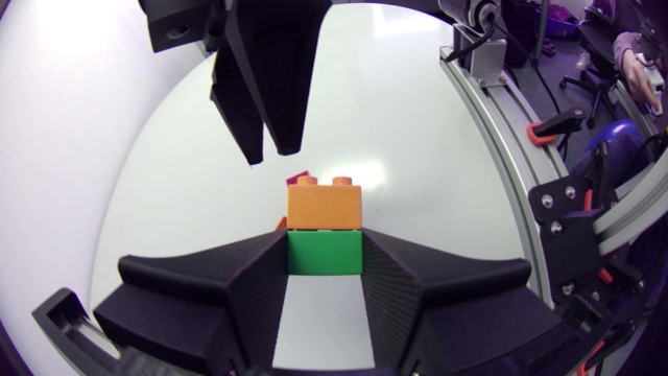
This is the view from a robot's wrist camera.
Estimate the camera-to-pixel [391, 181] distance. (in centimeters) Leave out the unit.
26.7
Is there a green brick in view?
yes
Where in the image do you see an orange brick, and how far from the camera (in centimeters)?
[325, 204], 10.3 cm
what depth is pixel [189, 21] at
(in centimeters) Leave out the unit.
11.7
